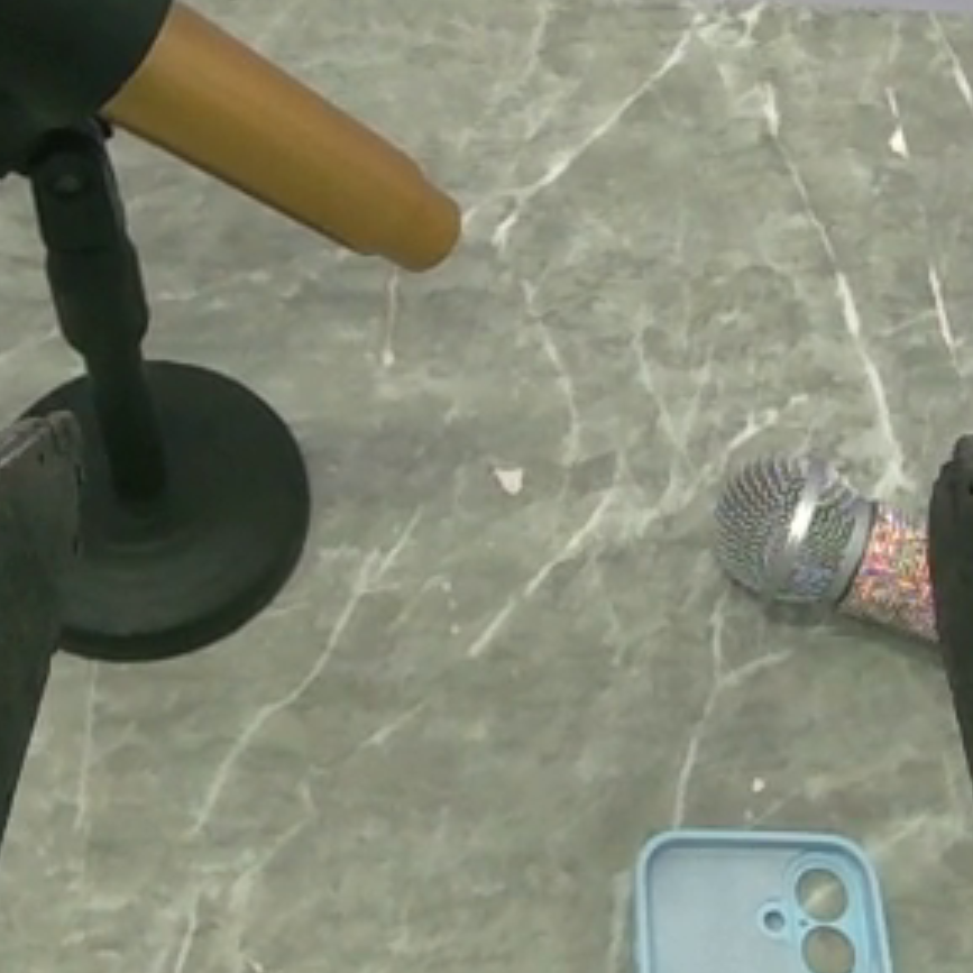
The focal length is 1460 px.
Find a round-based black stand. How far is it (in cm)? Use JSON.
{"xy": [183, 563], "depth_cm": 47.5}
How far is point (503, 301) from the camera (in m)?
0.574
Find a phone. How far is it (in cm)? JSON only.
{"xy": [759, 903], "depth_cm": 44.3}
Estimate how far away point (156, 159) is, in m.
0.597
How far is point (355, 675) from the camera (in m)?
0.475
